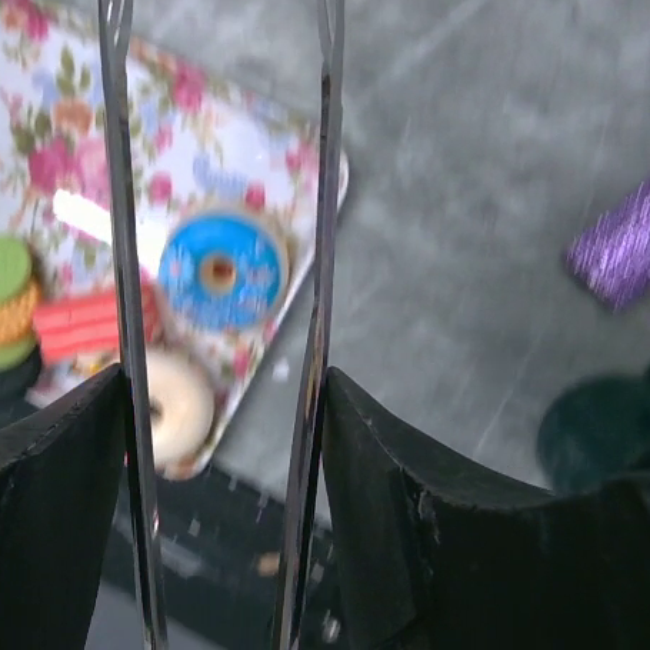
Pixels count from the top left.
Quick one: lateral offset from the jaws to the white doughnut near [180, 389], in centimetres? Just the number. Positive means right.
-2.9
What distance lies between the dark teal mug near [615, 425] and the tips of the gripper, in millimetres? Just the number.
216
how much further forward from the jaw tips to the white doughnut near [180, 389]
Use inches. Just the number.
3.1
